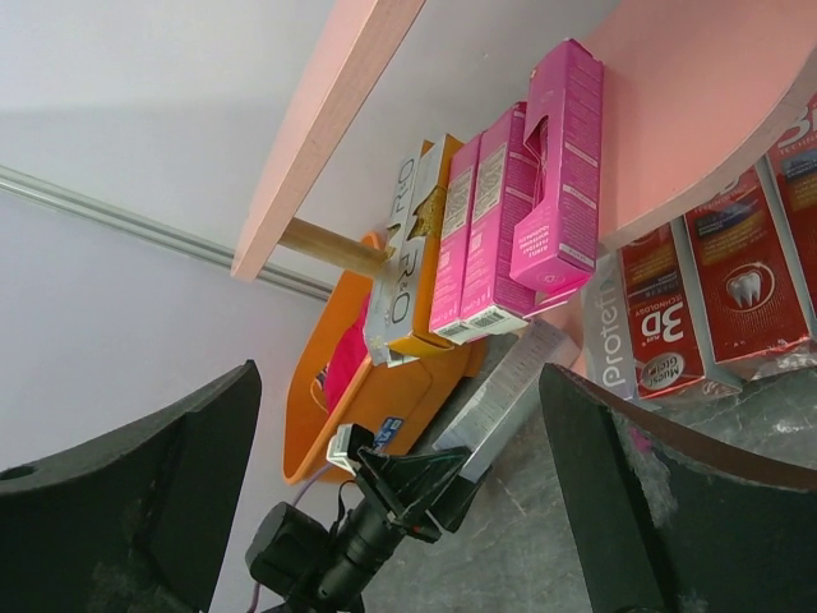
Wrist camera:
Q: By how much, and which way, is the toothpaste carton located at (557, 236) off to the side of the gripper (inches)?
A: right by 3.2
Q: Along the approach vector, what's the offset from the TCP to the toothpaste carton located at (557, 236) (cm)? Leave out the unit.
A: 11.6
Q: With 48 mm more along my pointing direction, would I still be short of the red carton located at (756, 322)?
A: yep
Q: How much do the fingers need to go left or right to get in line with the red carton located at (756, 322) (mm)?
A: right by 223
